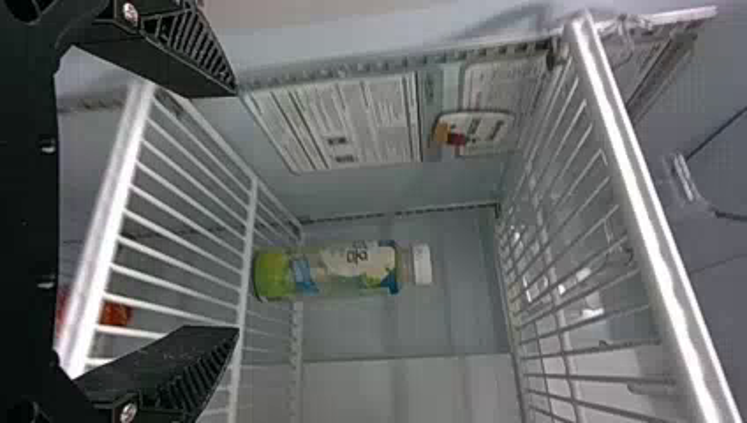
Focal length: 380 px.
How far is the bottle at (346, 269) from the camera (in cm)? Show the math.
Actual span ≈ 17.3 cm
Edges: (254, 276), (430, 263)
Span in pixels = √((430 - 254)² + (276 - 263)²) = 176 px
Depth = focal length × actual span / span in pixels = 380 × 17.3 / 176 = 37.4 cm
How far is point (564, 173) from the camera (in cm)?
27.7
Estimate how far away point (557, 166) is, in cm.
29.1
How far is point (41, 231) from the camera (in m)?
0.077
